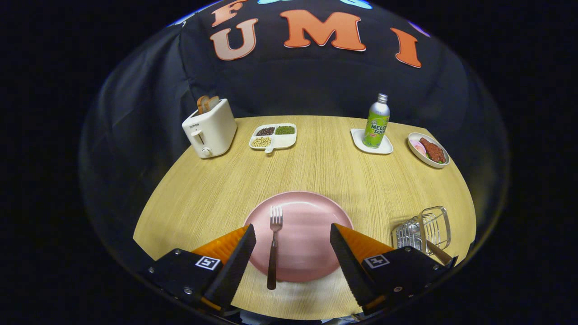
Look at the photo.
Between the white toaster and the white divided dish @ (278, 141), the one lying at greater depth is the white divided dish.
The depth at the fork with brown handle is 28.5 cm.
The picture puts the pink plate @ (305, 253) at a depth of 21.9 cm.
